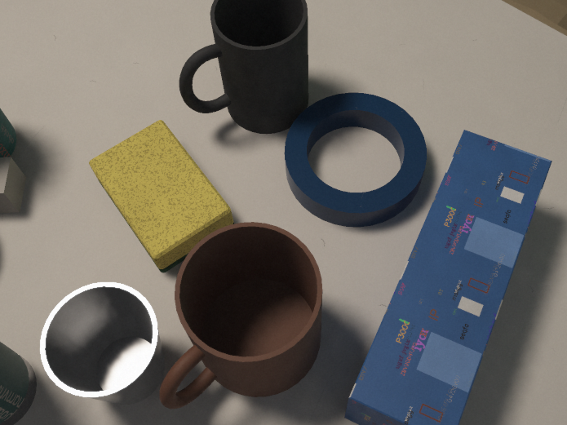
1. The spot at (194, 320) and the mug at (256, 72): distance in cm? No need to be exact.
18 centimeters.
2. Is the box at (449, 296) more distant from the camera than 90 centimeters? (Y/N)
N.
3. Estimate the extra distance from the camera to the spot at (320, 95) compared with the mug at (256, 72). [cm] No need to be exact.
9 centimeters.
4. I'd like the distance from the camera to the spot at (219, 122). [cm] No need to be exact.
58 centimeters.
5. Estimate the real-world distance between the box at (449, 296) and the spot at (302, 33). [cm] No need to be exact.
21 centimeters.
